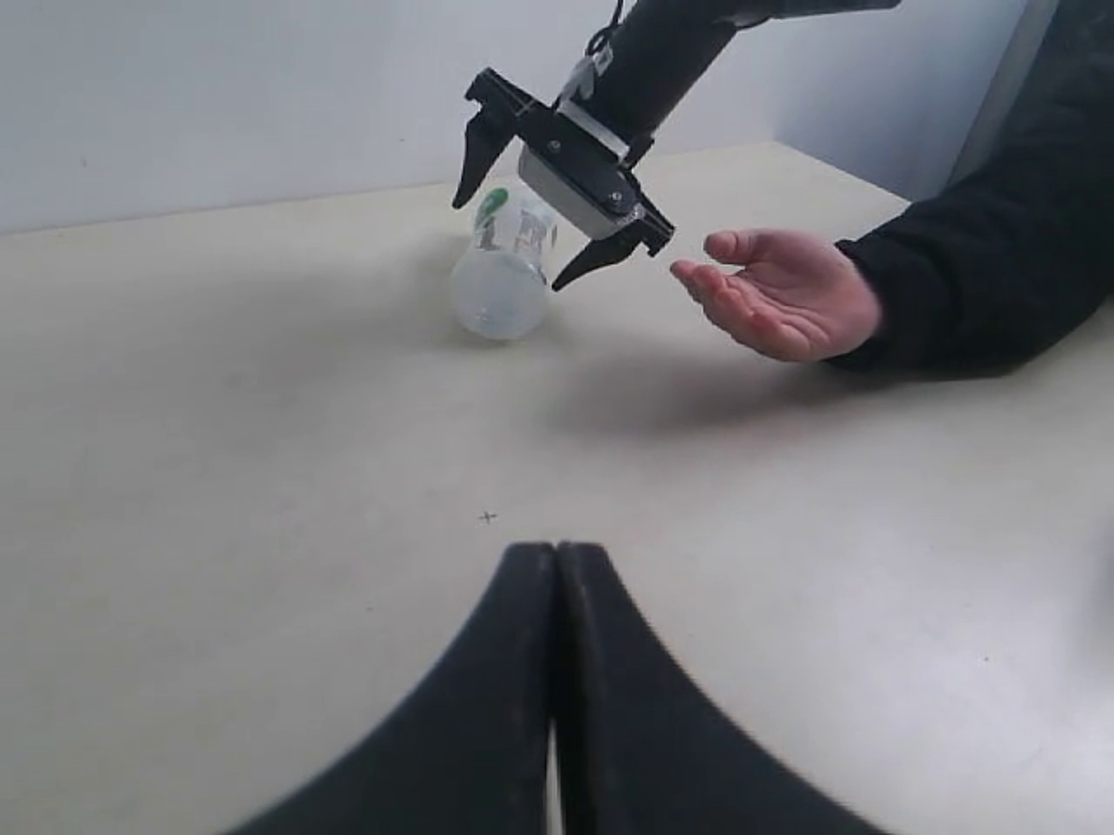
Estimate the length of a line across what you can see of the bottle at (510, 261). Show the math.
Physical size: about 5.4 cm
Edge pixels: (459, 257), (544, 265)
Apparent size = sqrt((544 - 459)^2 + (265 - 257)^2) = 85 px
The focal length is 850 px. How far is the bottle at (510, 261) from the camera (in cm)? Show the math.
Depth = focal length * physical size / apparent size = 850 * 5.4 / 85 = 54.0 cm
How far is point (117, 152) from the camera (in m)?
0.603
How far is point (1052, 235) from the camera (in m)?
0.565
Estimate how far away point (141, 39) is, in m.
0.570
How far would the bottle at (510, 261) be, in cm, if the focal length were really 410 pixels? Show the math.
Depth = focal length * physical size / apparent size = 410 * 5.4 / 85 = 26.0 cm
